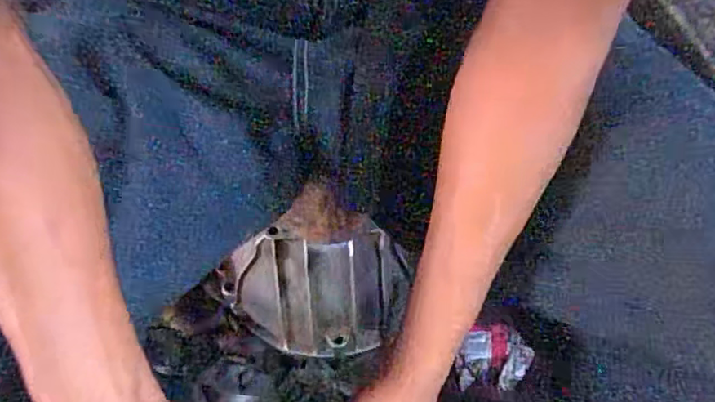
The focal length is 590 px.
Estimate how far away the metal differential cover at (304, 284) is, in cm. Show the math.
Endpoints: (221, 289), (409, 289)
Real size ≈ 24.1 cm
Size in the image = 409 - 221 = 188 px
Distance = focal length * real size / size in the image = 590 * 24.1 / 188 = 75.6 cm
